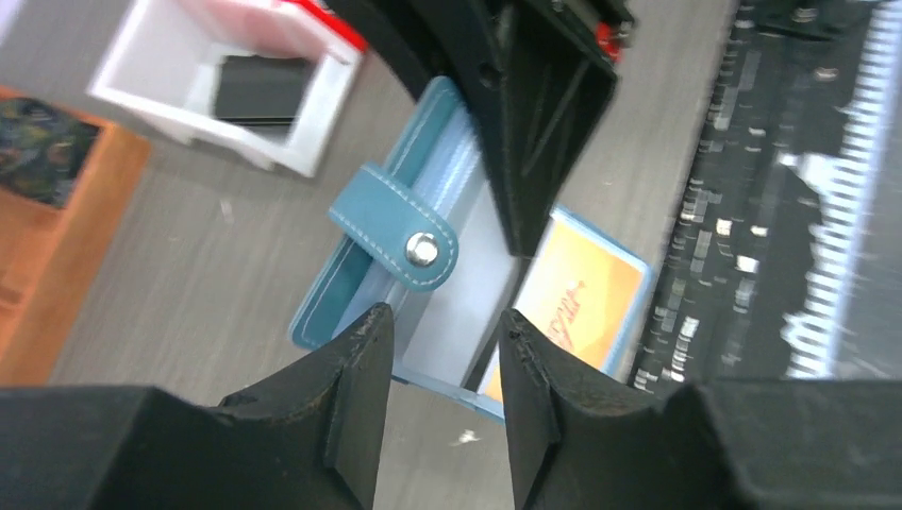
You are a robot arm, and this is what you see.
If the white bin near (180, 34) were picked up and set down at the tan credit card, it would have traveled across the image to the right.
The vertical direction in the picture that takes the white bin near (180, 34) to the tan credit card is down.
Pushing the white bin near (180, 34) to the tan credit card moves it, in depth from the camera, closer
